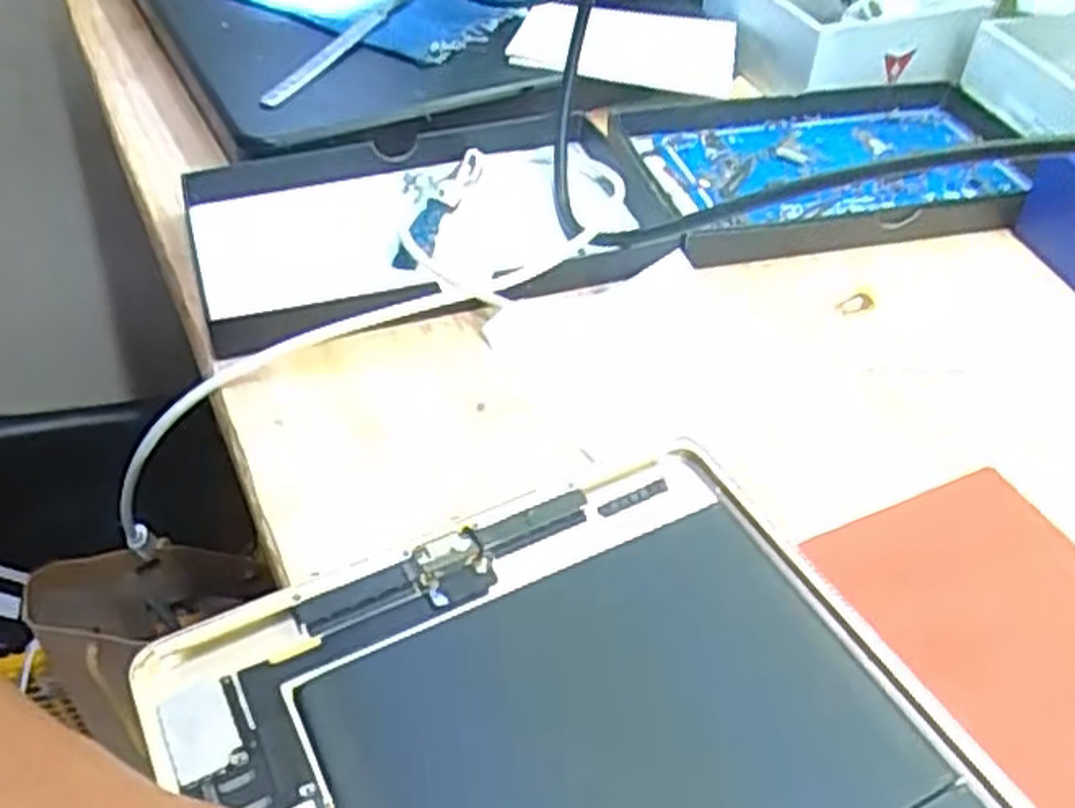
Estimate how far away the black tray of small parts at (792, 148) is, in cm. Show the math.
Edge pixels: (667, 202), (1034, 164)
True size ≈ 15.5 cm
Apparent size = √((1034 - 667)² + (202 - 164)²) = 369 px
Focal length ≈ 980 px
Depth = focal length × true size / apparent size = 980 × 15.5 / 369 = 41.2 cm
